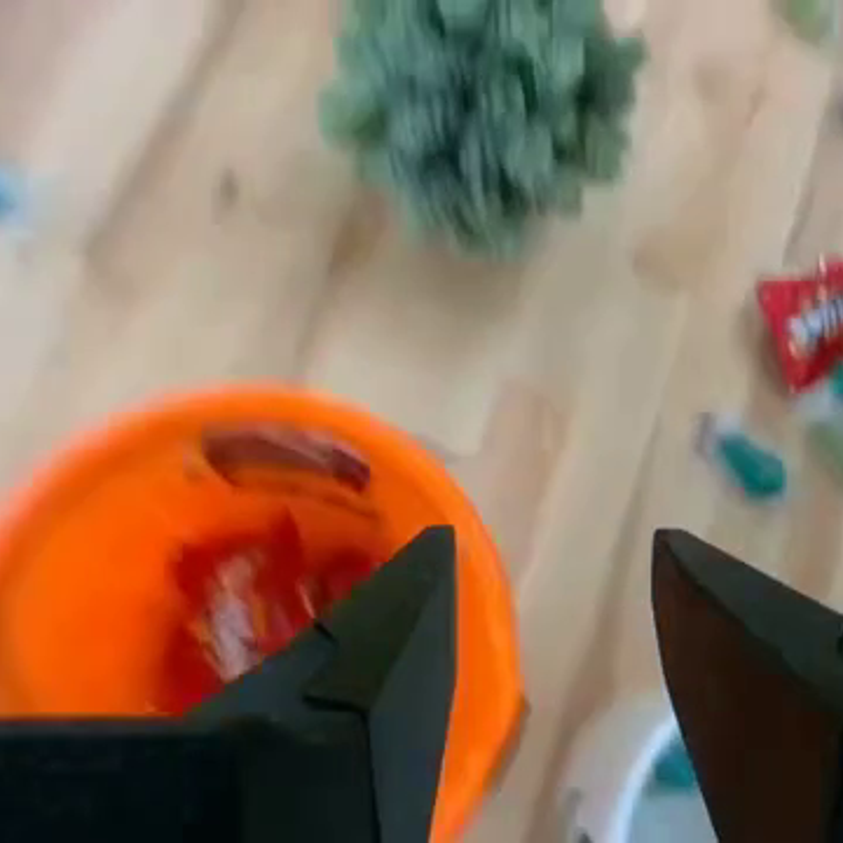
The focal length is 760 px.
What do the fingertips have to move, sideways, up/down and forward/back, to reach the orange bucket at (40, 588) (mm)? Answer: 154 left, 75 down, 112 forward
